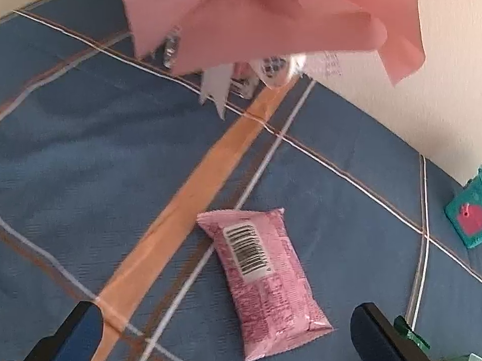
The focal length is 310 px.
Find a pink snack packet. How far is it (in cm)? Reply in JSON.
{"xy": [280, 316], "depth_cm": 17.9}
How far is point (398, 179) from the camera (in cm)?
33.3
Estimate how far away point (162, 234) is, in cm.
21.6
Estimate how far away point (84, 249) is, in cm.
19.3
